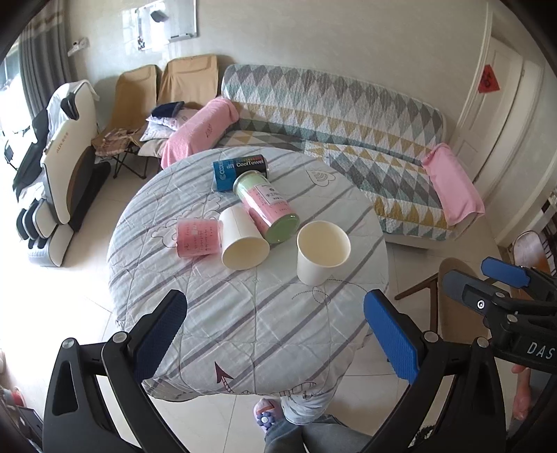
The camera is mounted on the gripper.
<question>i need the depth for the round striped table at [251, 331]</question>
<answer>0.282 m.</answer>
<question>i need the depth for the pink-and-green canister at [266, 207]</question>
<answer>0.349 m.</answer>
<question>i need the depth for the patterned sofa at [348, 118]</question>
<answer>1.193 m.</answer>
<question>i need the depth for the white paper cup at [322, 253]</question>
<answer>0.278 m.</answer>
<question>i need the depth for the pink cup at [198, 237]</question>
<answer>0.318 m.</answer>
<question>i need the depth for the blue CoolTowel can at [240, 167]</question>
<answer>0.422 m.</answer>
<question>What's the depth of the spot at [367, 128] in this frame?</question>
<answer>1.201 m.</answer>
